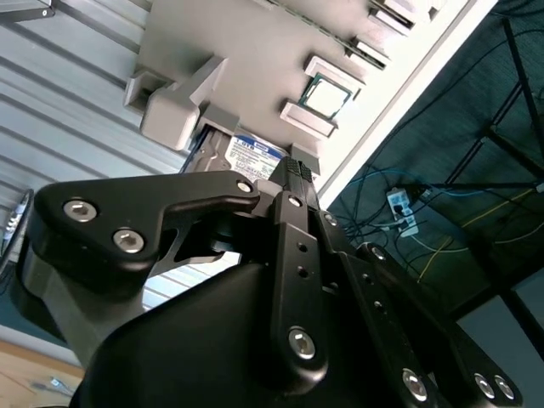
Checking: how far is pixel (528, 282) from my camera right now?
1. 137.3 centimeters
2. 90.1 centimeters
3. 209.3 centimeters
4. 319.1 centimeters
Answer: 1
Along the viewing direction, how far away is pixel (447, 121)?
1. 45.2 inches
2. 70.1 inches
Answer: 1
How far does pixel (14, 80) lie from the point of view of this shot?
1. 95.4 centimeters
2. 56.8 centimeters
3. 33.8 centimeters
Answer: 3
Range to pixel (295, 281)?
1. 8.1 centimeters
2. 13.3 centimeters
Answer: 1
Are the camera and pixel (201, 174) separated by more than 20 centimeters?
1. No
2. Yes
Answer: 1
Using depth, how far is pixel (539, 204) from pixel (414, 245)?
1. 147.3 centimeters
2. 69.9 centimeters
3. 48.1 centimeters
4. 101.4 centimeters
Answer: 3
